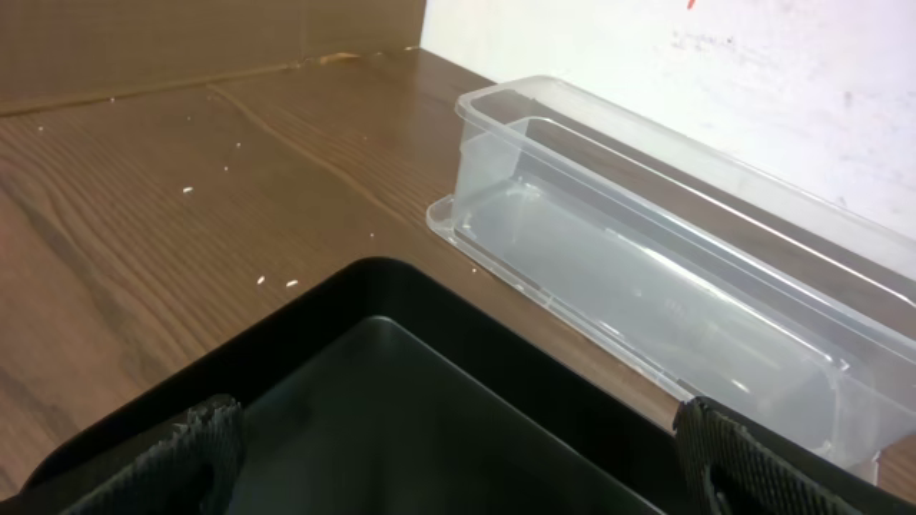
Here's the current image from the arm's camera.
Query: Operator question: is the black tray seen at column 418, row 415 to the gripper's left in this view?
Result: yep
Query: How much farther forward along the approach axis is the black tray than the fingertips in mm? Just the number.
Result: 108
